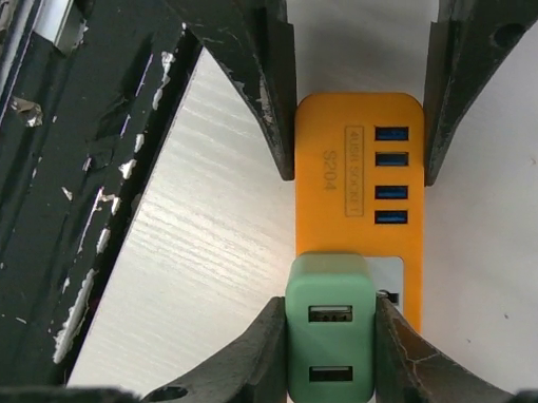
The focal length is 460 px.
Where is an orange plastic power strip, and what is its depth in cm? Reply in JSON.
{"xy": [340, 174], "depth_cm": 16.9}
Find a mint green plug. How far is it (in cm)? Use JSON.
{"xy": [330, 289], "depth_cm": 12.7}
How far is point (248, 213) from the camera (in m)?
0.202
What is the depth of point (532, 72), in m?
0.197
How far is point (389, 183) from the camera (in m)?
0.170
